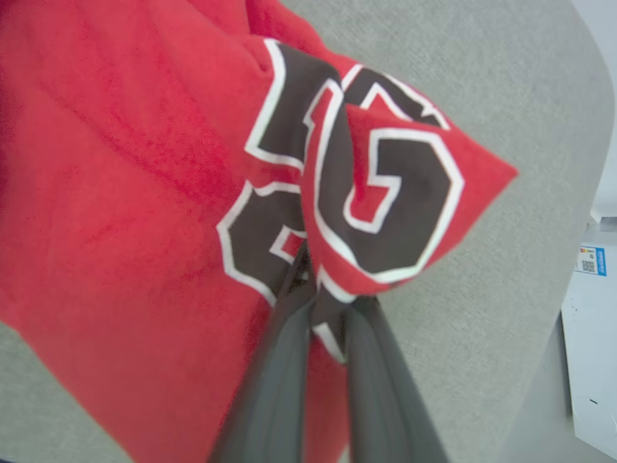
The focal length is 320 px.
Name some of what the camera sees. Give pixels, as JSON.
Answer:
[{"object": "black-and-white emblem", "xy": [389, 193]}]

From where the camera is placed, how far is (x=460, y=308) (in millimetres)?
217

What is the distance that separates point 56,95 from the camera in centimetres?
12.4

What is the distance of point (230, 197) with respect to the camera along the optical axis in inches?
5.30

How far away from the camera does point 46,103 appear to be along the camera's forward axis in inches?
4.86

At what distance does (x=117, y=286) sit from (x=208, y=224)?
44mm

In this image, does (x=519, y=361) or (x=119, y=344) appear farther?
(x=519, y=361)

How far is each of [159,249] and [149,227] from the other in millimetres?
10

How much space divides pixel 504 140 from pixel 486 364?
17.1 cm

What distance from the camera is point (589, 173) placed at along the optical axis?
27.9 cm

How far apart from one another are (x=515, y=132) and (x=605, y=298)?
2.806ft

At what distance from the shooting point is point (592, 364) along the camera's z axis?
844mm

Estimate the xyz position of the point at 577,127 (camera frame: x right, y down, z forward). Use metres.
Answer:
(0.244, -0.095, 0.267)

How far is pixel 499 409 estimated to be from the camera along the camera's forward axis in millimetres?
247

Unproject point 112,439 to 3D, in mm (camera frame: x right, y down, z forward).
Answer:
(-94, 100, 151)

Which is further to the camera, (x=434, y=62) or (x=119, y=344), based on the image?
(x=434, y=62)

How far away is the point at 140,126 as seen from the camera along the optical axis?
0.421 feet

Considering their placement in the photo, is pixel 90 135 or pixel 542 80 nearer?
pixel 90 135
